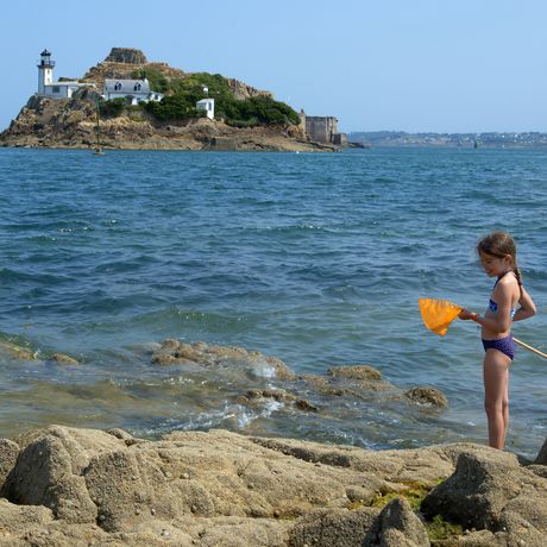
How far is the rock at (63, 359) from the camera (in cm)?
1031.2
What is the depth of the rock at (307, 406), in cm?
865.6
